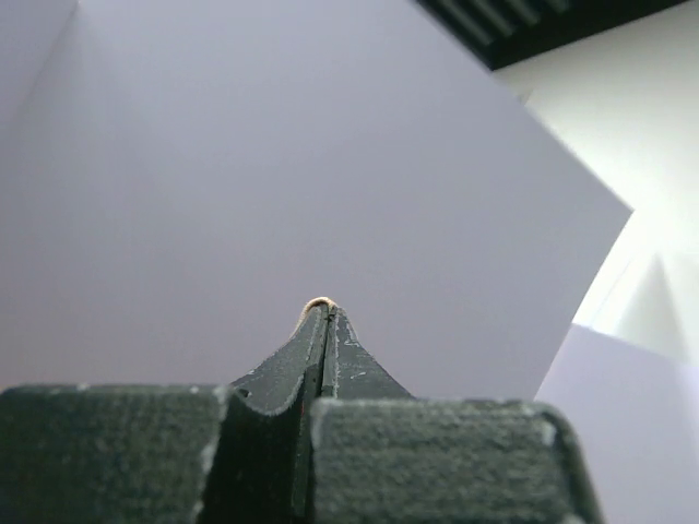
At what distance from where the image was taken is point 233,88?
2.225 feet

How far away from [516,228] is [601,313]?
37.0 centimetres

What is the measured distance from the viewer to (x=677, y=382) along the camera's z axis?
86.1cm

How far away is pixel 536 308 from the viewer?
943 mm

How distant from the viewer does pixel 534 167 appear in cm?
86.4

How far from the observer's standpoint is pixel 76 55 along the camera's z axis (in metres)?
0.61

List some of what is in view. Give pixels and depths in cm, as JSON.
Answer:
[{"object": "plain wall", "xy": [274, 164], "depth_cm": 71.7}]

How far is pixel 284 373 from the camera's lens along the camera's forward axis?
8.6 cm

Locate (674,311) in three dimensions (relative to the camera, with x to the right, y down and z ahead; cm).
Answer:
(71.9, 10.3, 93.1)

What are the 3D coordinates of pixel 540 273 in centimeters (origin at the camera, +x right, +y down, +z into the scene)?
(41.7, 1.9, 92.4)

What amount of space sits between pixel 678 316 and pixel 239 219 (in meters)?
0.94

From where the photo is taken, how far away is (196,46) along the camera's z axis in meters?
0.65

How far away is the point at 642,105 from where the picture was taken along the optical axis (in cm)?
127.2

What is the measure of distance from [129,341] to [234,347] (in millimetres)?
171

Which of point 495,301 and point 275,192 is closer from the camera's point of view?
point 275,192

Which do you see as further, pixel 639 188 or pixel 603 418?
pixel 639 188

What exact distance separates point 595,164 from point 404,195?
2.741ft

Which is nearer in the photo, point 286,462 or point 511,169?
point 286,462
